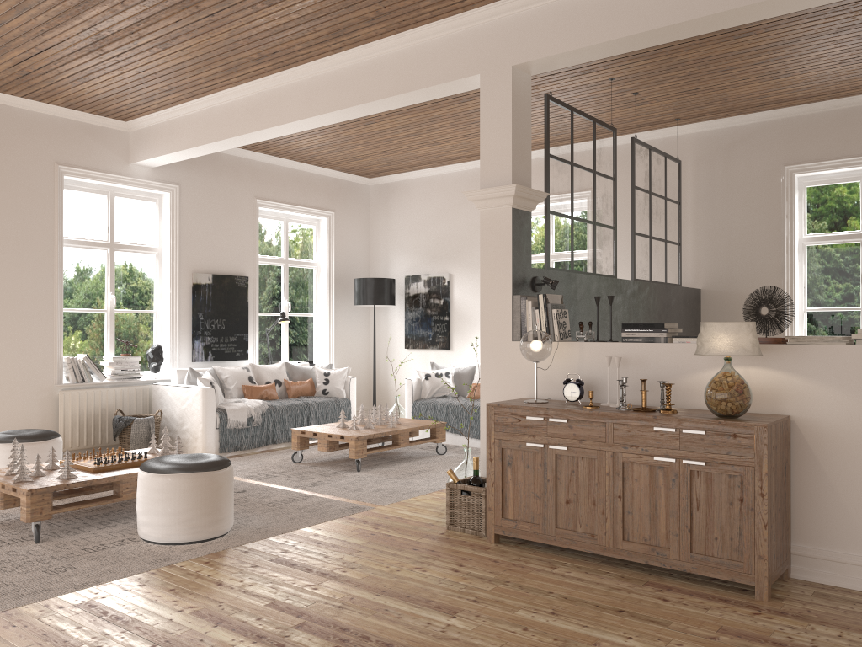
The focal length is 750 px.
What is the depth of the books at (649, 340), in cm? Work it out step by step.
Edges: (621, 339), (672, 339)
Actual span ≈ 27.7 cm
Apparent span = 672 - 621 = 51 px
Depth = focal length × actual span / apparent span = 750 × 27.7 / 51 = 407.4 cm
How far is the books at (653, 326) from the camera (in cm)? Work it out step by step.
Edges: (621, 326), (679, 326)
Actual span ≈ 31.0 cm
Apparent span = 679 - 621 = 58 px
Depth = focal length × actual span / apparent span = 750 × 31.0 / 58 = 400.9 cm
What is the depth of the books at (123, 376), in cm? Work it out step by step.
Edges: (106, 378), (140, 376)
Actual span ≈ 32.9 cm
Apparent span = √((140 - 106)² + (378 - 376)²) = 34 px
Depth = focal length × actual span / apparent span = 750 × 32.9 / 34 = 725.7 cm
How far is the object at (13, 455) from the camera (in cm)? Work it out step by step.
Edges: (15, 437), (7, 475)
Actual span ≈ 22.8 cm
Apparent span = √((15 - 7)² + (475 - 437)²) = 39 px
Depth = focal length × actual span / apparent span = 750 × 22.8 / 39 = 438.5 cm
